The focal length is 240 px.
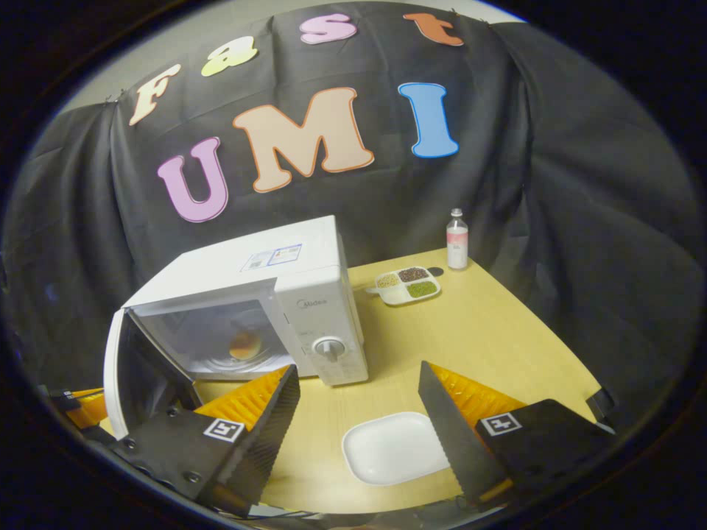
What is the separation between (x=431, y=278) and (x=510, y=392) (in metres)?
0.403

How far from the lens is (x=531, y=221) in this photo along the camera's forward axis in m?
0.684

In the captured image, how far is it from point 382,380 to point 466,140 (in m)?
0.774

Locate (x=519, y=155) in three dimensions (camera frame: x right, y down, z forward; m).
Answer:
(0.575, -0.439, 0.568)

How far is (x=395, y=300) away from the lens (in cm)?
56.6

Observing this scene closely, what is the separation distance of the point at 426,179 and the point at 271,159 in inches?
18.43

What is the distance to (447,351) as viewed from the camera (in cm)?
39.1

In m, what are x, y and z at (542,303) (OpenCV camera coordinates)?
(0.815, 0.180, 0.745)

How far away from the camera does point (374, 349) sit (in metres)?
0.441

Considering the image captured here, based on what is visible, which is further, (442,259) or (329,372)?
(442,259)

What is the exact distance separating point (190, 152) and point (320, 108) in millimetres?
454

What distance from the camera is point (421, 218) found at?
713mm

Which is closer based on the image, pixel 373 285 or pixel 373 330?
pixel 373 330

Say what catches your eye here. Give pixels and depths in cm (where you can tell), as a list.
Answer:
- empty white plate (395, 447)
- sectioned dish (408, 286): 60.7 cm
- small bottle (456, 240): 58.5 cm

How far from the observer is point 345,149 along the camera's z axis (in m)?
0.588

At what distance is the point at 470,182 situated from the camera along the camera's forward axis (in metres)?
0.644

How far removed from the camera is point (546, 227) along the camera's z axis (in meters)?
0.633
